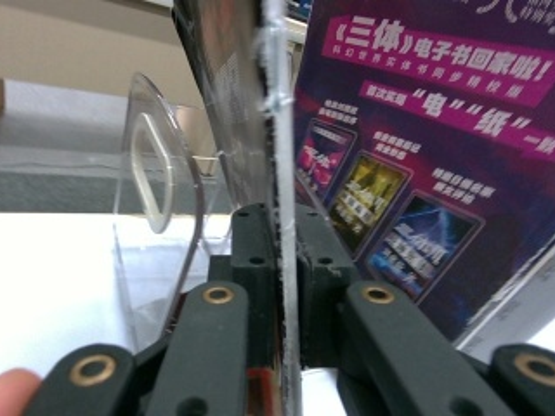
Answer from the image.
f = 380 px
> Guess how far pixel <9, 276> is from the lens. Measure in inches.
9.3 in.
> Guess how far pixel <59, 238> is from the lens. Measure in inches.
11.0 in.
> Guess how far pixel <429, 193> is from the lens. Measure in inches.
8.6 in.
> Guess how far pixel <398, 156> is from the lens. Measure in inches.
9.1 in.
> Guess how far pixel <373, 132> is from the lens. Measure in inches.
9.6 in.
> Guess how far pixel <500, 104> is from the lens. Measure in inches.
7.5 in.
